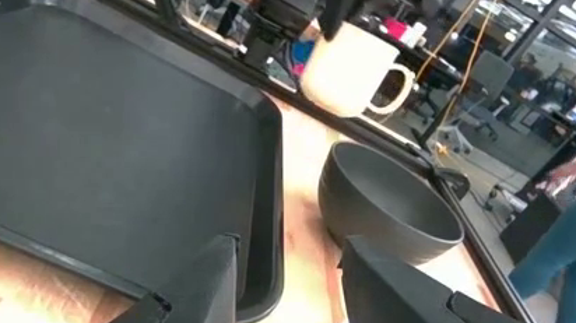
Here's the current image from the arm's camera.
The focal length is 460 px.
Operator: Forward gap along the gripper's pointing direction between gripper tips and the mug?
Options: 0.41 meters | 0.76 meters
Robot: 0.41 meters
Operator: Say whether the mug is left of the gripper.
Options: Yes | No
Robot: No
